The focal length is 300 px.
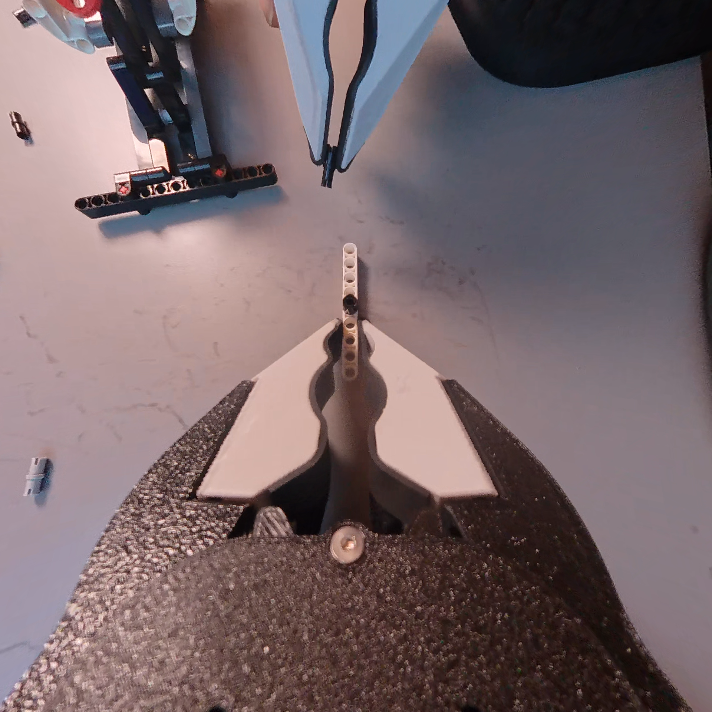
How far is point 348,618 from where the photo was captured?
4.4 cm

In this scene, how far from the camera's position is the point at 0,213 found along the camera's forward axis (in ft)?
0.540

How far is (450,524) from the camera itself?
61 mm

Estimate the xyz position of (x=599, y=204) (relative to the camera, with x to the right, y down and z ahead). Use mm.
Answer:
(138, -87, 170)

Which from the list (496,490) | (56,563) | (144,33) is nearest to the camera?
(496,490)

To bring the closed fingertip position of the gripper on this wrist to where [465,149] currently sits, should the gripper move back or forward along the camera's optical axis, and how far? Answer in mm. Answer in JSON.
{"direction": "forward", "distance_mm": 24}

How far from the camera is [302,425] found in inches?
3.18

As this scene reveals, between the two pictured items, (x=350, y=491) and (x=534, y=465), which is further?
(x=350, y=491)

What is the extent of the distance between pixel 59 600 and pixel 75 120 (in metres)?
0.253

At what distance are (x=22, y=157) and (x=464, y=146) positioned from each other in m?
0.257

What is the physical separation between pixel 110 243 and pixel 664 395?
0.298 m

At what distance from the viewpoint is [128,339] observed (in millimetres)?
152

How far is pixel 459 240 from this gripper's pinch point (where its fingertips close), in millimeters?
77

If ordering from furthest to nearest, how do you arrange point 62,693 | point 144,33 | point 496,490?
1. point 144,33
2. point 496,490
3. point 62,693

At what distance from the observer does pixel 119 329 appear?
153 millimetres

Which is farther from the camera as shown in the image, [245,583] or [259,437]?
[259,437]

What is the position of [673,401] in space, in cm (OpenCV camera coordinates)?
(15.7, 2.2, 14.8)

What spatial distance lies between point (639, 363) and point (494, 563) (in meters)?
0.161

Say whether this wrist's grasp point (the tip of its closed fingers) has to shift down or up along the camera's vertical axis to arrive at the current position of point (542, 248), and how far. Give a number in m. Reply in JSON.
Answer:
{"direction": "up", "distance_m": 0.045}

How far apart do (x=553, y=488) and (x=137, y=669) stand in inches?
3.06

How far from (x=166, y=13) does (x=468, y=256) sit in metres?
0.191

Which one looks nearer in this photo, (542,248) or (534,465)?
(534,465)

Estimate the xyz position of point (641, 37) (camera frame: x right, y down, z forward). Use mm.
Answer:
(168, -187, 176)

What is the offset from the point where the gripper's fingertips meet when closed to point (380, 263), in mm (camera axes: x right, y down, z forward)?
(13, -36, 9)

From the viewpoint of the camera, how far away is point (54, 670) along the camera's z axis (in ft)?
0.127

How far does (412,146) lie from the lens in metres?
0.177

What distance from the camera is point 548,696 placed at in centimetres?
3.8
